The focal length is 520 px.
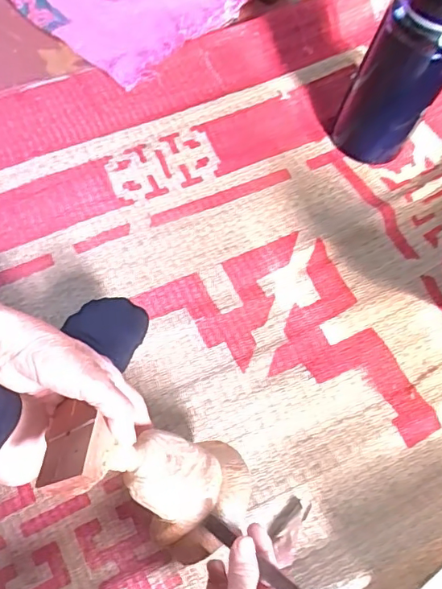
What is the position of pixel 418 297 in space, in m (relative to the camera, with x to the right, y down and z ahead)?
(0.227, 0.011, 0.658)

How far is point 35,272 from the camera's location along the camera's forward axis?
593 millimetres

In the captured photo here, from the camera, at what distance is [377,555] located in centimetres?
47.5

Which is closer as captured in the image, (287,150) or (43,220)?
(43,220)

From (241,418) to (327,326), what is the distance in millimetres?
154

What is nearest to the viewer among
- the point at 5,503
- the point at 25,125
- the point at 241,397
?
the point at 5,503

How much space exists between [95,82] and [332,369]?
0.49 meters

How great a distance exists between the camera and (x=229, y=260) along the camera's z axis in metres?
0.65

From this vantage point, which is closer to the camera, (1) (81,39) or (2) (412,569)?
(2) (412,569)

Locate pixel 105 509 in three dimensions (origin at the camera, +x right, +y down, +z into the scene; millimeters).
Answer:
(-112, 211, 467)

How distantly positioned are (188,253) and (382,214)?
0.813 feet

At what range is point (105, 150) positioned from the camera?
69.1cm

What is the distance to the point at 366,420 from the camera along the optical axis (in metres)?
0.56

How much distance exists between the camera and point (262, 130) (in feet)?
2.46

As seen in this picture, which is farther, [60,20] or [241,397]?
[60,20]

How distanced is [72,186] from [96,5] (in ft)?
1.02

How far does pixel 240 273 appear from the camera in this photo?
63.6 cm

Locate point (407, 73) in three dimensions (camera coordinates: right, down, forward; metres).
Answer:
(0.197, -0.230, 0.663)

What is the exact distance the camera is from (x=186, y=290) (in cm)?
61.1

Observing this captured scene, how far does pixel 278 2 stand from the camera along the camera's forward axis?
2.907 ft

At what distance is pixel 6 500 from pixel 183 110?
0.55 meters

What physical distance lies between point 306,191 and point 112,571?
0.52 metres

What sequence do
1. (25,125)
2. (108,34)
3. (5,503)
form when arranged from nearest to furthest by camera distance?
(5,503) < (25,125) < (108,34)
